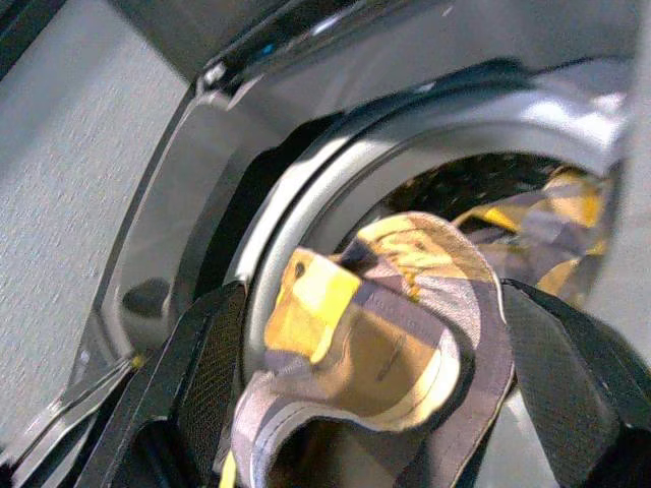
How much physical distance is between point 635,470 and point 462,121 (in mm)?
358

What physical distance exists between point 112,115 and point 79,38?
9.3cm

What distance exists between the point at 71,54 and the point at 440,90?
43.2 cm

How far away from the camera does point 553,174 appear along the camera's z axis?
0.35 meters

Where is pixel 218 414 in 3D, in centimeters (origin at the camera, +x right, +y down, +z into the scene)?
(-2.2, 3.7, 8.6)

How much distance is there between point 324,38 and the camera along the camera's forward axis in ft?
1.01

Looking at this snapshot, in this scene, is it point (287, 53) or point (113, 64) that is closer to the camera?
point (287, 53)

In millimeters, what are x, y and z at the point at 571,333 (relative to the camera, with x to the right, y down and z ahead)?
(48, 18, 80)

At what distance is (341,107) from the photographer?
36.7 cm

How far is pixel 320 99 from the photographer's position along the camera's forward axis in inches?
14.52

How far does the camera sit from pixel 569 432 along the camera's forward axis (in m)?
0.08

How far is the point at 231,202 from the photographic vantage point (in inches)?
19.53

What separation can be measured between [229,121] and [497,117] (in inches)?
10.80

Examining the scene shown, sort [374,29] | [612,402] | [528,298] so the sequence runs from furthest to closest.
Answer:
1. [374,29]
2. [528,298]
3. [612,402]

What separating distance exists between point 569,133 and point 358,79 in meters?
0.16

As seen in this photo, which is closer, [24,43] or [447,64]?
[447,64]

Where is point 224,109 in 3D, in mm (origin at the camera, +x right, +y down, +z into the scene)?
(-108, -140, 440)

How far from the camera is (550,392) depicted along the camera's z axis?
0.283 feet

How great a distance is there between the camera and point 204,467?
0.253ft

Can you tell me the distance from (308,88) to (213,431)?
0.33 meters

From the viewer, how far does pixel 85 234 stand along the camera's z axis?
0.51 m

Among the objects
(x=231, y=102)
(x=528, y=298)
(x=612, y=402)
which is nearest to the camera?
(x=612, y=402)

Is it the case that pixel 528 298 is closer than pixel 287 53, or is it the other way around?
pixel 528 298
